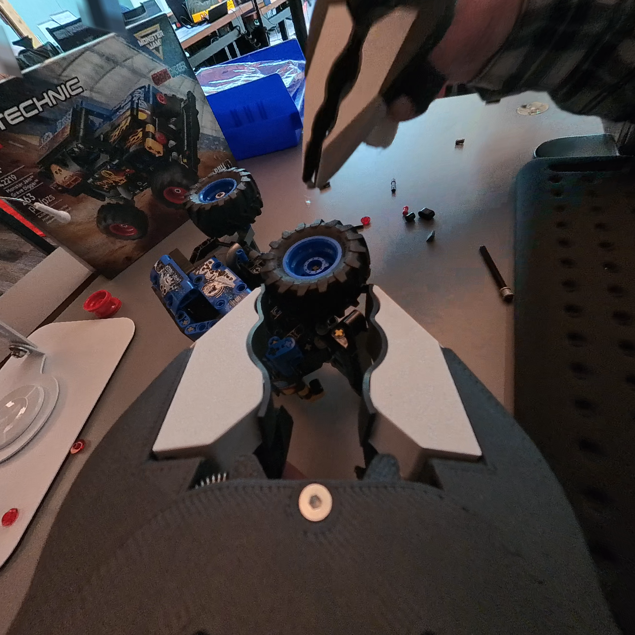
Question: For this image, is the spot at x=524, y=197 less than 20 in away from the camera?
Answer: yes

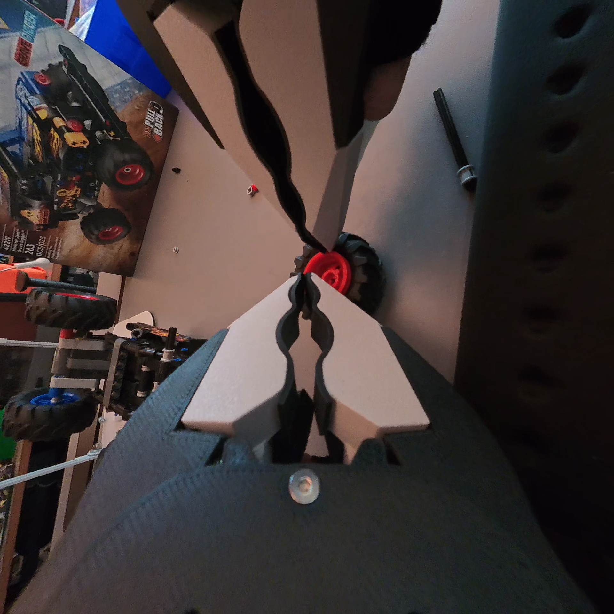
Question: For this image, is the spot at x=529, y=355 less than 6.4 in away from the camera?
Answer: yes

